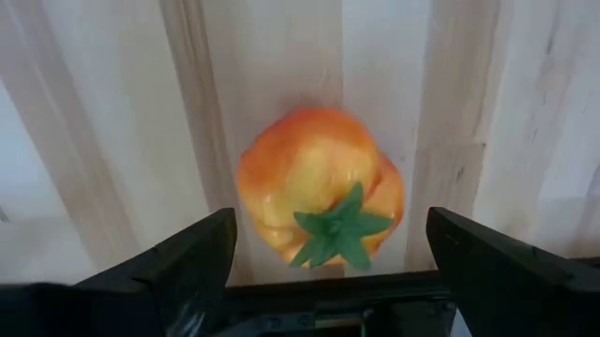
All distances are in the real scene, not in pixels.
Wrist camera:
The spot at pixel x=365, y=284 lies at a distance from the spot at pixel x=83, y=186 of about 19.9 centimetres.
The spot at pixel x=256, y=307 is at a depth of 21.8 centimetres.
The distance of the spot at pixel x=517, y=310 from the spot at pixel x=317, y=205 is about 7.5 centimetres.
Between the spot at pixel x=346, y=166 and the spot at pixel x=400, y=311, the object deeper in the scene is the spot at pixel x=400, y=311.
The spot at pixel x=83, y=186 and the spot at pixel x=317, y=205 differ in depth, and the closer of them is the spot at pixel x=317, y=205.
